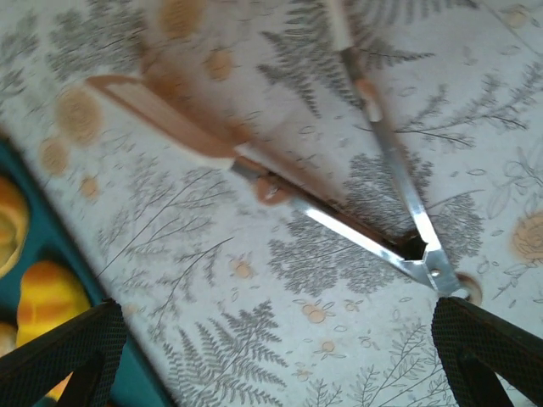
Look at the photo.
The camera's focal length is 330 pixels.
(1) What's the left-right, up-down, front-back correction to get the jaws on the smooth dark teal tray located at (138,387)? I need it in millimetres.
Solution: Left by 116 millimetres / down by 190 millimetres / forward by 106 millimetres
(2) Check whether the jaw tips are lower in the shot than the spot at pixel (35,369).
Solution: No
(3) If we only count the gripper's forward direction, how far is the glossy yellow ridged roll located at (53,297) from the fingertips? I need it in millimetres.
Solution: 116 millimetres
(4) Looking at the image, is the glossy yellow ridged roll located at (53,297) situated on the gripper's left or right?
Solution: Left
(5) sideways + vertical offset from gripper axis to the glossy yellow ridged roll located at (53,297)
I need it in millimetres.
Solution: Left by 166 millimetres / down by 99 millimetres
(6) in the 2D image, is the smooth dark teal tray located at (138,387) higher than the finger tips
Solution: No
